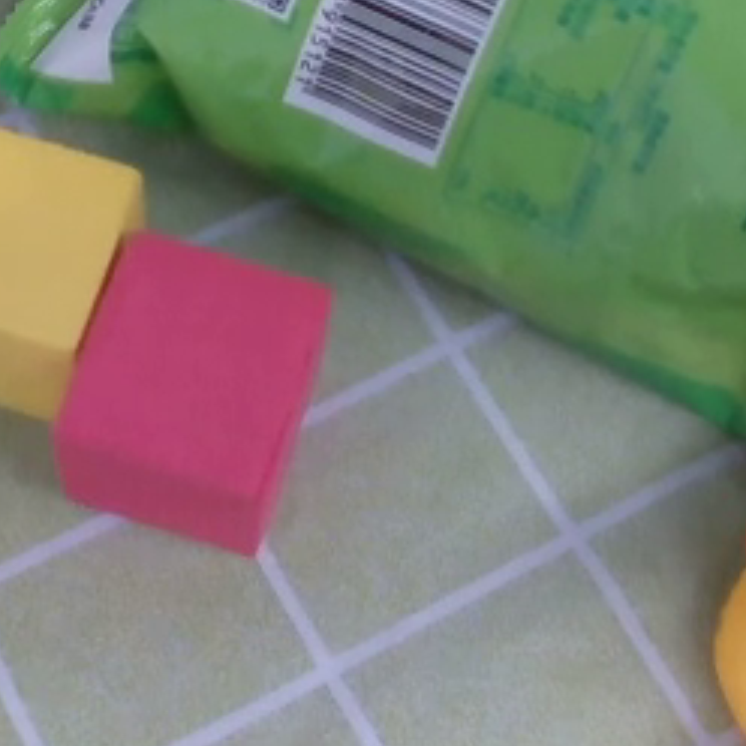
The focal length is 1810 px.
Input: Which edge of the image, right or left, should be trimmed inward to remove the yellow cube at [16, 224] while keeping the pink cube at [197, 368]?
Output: left
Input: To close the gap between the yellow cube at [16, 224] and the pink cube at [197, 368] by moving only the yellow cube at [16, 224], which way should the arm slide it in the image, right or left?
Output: right
